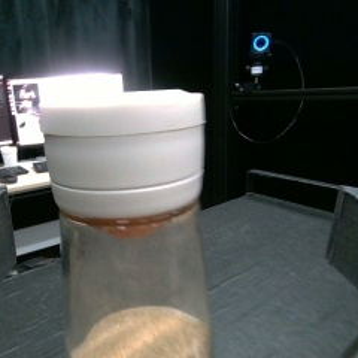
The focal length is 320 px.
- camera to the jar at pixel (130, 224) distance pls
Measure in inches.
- 3.8 in
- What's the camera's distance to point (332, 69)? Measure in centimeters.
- 119.5 cm
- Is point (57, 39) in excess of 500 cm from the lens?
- No
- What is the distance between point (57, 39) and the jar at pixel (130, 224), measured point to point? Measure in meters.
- 2.242 m
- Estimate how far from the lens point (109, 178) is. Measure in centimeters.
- 9.2 cm
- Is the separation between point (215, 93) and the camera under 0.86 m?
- No
